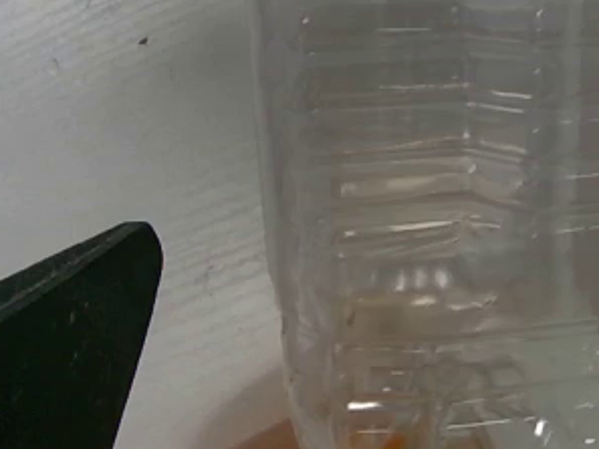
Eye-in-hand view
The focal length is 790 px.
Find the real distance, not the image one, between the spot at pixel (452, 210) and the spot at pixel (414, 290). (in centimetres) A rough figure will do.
Roughly 3 centimetres
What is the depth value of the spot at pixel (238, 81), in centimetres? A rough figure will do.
Roughly 21 centimetres
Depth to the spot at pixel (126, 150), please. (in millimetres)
Roughly 219 millimetres
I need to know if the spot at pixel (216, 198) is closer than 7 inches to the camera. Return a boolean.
False
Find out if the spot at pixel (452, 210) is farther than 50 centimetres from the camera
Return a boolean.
False
